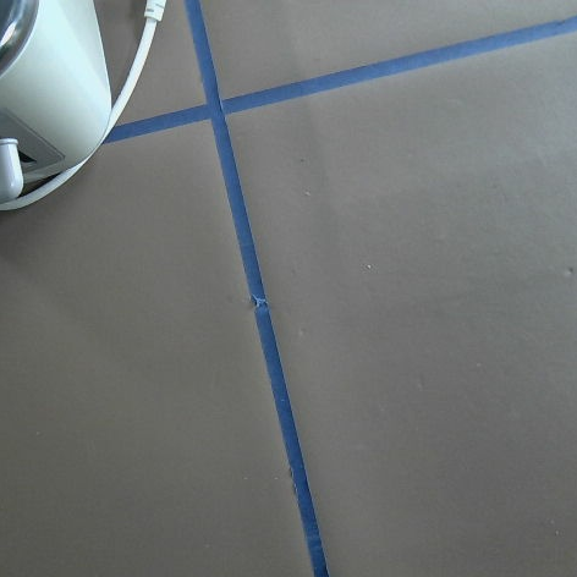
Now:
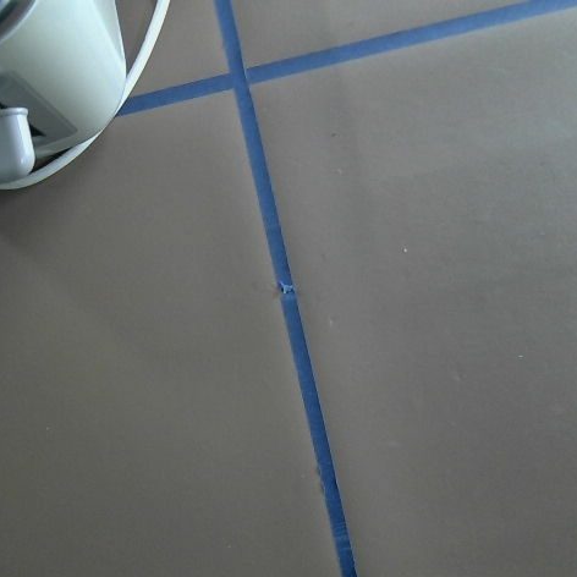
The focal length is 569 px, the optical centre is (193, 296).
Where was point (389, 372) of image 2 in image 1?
[356, 379]
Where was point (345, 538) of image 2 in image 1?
[316, 538]
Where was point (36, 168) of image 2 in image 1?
[27, 191]
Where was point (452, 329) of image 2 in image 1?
[414, 339]
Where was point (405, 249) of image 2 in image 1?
[369, 266]
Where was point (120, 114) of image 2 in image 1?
[107, 141]
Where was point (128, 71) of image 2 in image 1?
[114, 104]
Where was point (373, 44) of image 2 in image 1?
[337, 78]
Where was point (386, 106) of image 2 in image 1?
[350, 135]
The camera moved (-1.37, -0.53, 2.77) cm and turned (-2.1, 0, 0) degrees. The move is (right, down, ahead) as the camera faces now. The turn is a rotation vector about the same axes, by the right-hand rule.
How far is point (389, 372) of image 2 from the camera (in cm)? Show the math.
Same point in image 1: (356, 379)
Lens distortion: small
Corrected for the turn = (356, 379) rotated by (2.1, 0, 0) degrees = (355, 358)
Disparity in x = 355 − 389 = -34 px
Pixels from centre = 355 − 193 = 162 px
Depth = (focal length × move right − pixels from centre × move ahead) ÷ disparity = (569 × (-1.37) − 162 × 2.77) ÷ (-34) = (-779.53 − 448.74) ÷ (-34) = -1228.27 ÷ (-34) = 36.1 cm
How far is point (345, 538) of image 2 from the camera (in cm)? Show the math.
Same point in image 1: (316, 538)
Lens distortion: small
Corrected for the turn = (316, 538) rotated by (2.1, 0, 0) degrees = (314, 514)
Disparity in x = 314 − 345 = -31 px
Pixels from centre = 314 − 193 = 121 px
Depth = (focal length × move right − pixels from centre × move ahead) ÷ disparity = (569 × (-1.37) − 121 × 2.77) ÷ (-31) = (-779.53 − 335.17) ÷ (-31) = -1114.7 ÷ (-31) = 36.0 cm
